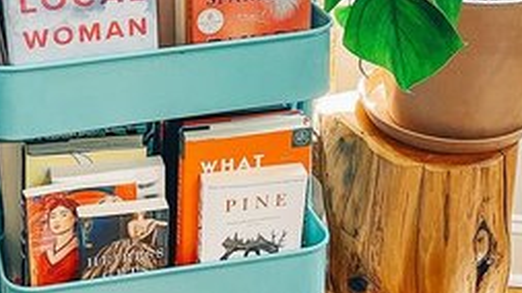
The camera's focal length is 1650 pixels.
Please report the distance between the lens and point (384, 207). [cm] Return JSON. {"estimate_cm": 222.6}
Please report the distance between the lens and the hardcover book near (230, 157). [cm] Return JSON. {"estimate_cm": 179.7}
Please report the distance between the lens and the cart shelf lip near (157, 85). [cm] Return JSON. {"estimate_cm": 173.6}
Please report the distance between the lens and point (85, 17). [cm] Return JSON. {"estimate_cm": 170.8}
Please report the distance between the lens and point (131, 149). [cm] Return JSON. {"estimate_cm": 178.8}
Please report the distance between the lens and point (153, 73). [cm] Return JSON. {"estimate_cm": 173.1}
